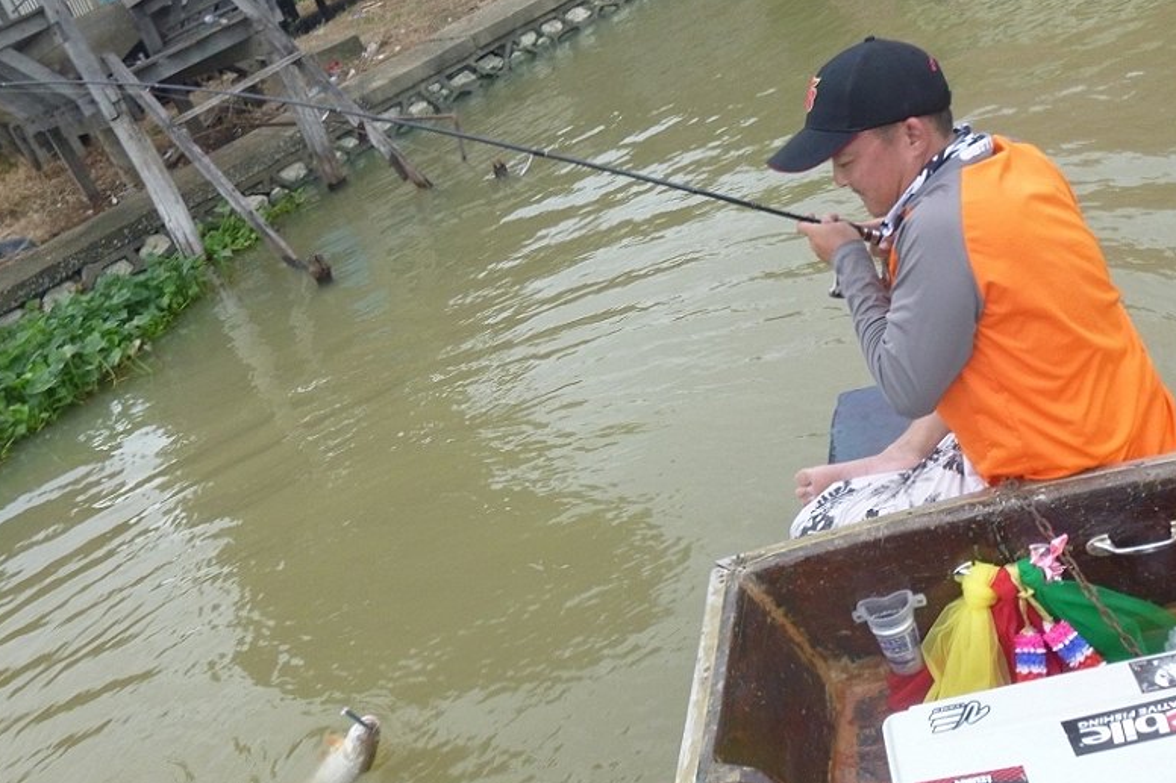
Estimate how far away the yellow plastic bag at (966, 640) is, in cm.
241.0
